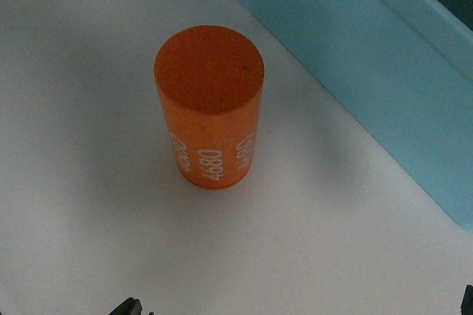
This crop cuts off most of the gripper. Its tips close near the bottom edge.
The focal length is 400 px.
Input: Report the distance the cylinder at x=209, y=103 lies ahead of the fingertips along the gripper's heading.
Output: Close to 9 cm.
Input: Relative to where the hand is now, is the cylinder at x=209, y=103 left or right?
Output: Should be left.
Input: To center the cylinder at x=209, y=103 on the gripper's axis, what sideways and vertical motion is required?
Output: It's 3 cm left and 3 cm up in the gripper's frame.
